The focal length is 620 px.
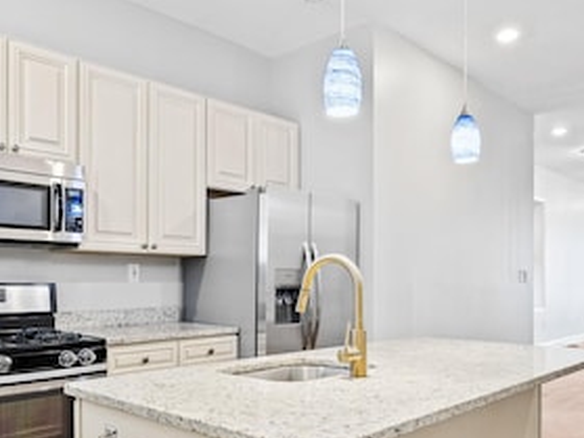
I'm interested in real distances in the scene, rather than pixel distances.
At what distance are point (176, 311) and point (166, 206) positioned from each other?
0.77m

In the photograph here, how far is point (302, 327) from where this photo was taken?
146 inches

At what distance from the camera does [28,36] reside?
11.4 feet

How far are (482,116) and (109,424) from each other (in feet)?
16.1

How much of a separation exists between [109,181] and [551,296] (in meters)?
8.24

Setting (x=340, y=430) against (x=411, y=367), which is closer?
(x=340, y=430)

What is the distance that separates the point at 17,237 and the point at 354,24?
258 centimetres

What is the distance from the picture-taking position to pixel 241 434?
3.80 feet

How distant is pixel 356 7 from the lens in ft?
13.4

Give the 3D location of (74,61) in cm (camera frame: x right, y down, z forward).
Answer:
(-113, -80, 331)

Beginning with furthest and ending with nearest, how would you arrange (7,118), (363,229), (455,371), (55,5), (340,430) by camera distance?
(363,229) > (55,5) > (7,118) > (455,371) > (340,430)

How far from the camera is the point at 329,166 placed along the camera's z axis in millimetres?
4423

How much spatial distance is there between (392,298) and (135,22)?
2.46 m

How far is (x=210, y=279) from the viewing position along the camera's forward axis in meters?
3.90

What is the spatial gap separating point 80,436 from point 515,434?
1728 millimetres

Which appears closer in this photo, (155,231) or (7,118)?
(7,118)

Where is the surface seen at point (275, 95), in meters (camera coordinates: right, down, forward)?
(-0.13, -0.90, 4.79)

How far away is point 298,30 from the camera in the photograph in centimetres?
439

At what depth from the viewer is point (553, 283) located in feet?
32.5

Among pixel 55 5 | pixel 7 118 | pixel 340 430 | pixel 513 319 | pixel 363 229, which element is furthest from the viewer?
pixel 513 319

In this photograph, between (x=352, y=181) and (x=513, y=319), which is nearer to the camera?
(x=352, y=181)

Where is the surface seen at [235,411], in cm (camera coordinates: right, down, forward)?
(-13, 43, 134)

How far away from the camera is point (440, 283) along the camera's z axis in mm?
4918
